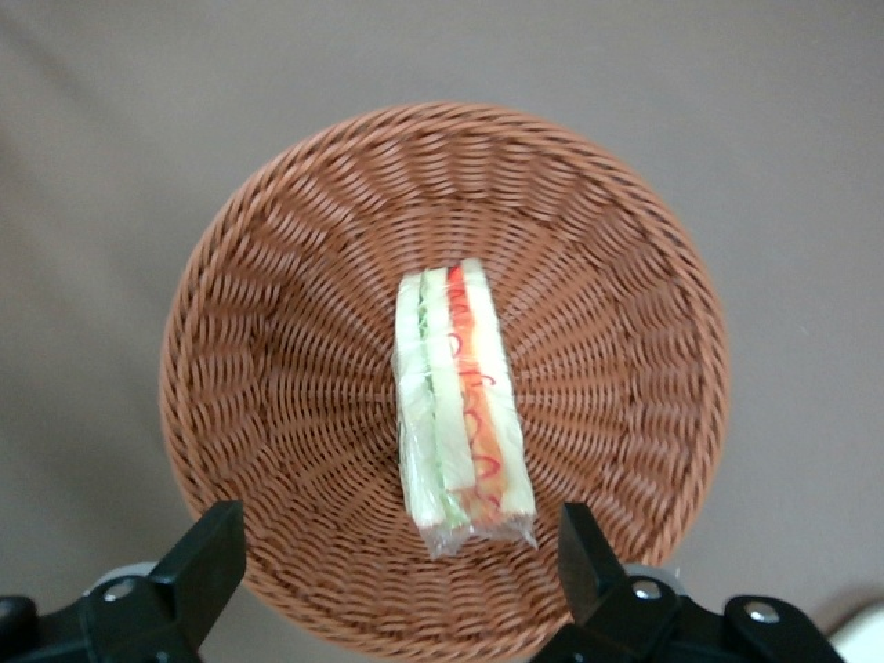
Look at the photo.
**Question:** Sideways and up-down adjustment to point the claw at the basket located at (278, 346)? Answer in cm. Format: JSON Count right and up as positive.
**Answer:** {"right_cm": -8.6, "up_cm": 2.2}

**Question:** what's the forward distance to the basket located at (278, 346) from the fingertips along the gripper's pointing direction
Answer in cm. Format: JSON
**Answer:** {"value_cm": 15.8}

